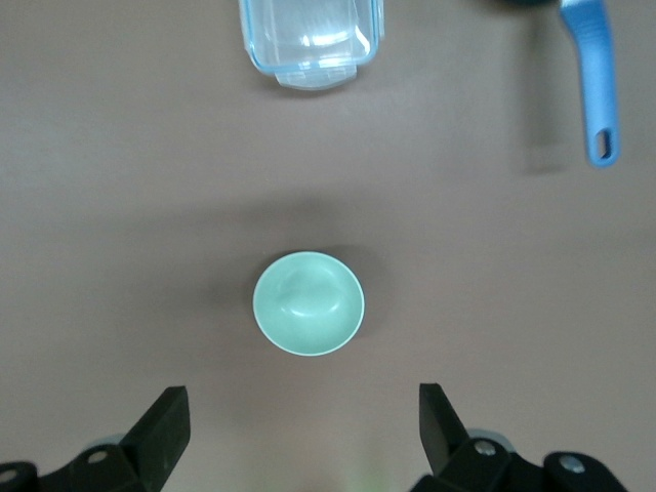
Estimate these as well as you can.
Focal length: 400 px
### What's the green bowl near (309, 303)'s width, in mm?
138 mm

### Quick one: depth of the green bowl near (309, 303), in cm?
52.3 cm

